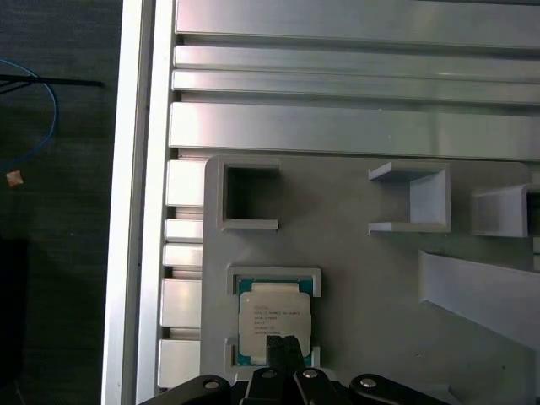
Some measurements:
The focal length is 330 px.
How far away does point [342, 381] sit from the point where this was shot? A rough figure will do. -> Around 21 centimetres.
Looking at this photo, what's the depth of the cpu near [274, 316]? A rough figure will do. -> Roughly 20 centimetres from the viewpoint.
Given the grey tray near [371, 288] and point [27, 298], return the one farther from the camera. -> Point [27, 298] is more distant.
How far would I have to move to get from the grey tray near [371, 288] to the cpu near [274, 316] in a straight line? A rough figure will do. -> roughly 7 centimetres
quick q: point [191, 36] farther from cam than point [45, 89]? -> Nope.
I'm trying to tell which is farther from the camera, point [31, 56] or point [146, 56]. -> Point [31, 56].
